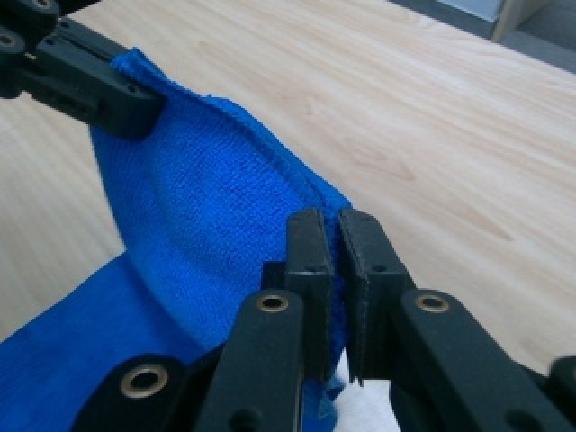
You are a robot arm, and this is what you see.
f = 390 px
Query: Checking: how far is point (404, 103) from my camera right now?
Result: 31.5 centimeters
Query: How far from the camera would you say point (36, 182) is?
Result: 28.9 centimeters
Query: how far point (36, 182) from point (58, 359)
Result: 14.3 centimeters
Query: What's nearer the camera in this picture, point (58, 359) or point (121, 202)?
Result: point (121, 202)
